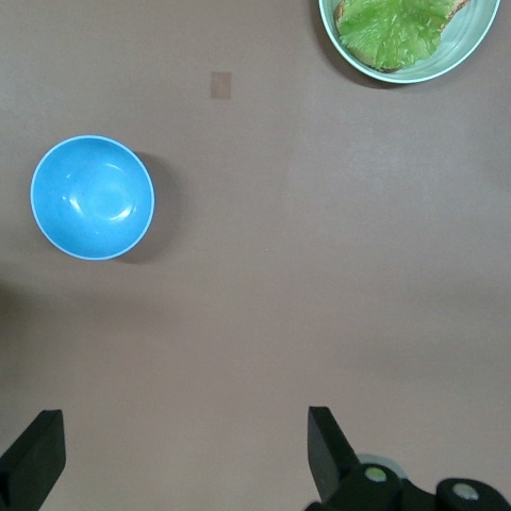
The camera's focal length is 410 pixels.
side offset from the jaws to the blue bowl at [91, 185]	13.5 centimeters to the left
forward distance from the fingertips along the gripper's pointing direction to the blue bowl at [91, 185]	33.3 centimeters
